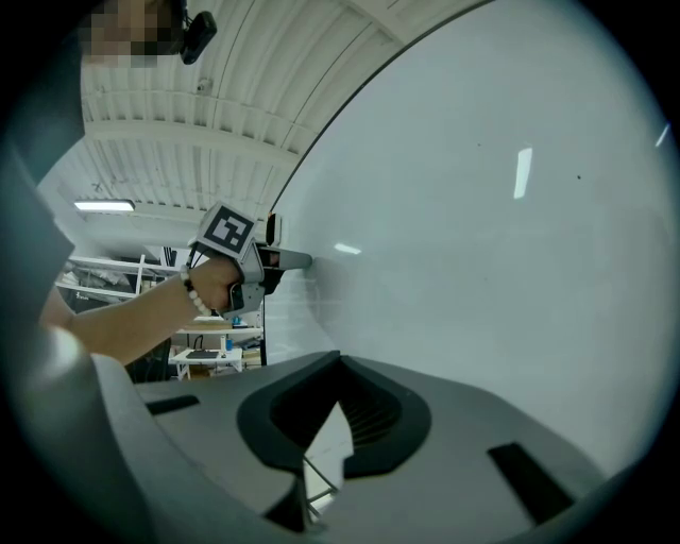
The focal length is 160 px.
Taking depth into account, point (234,200) and point (242,267) are 102 inches apart.
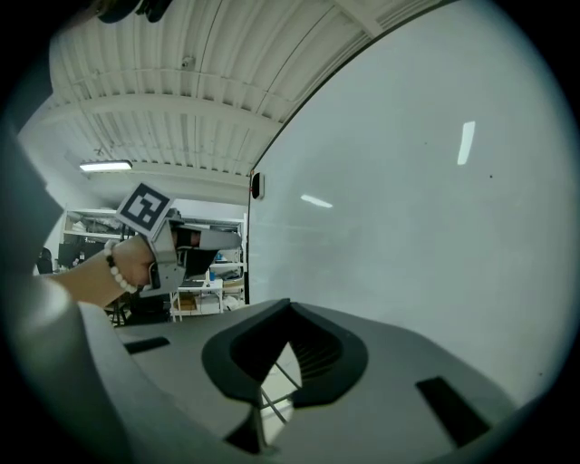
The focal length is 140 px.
Taking depth into account, point (238,149) and point (188,167) are 46 inches apart.
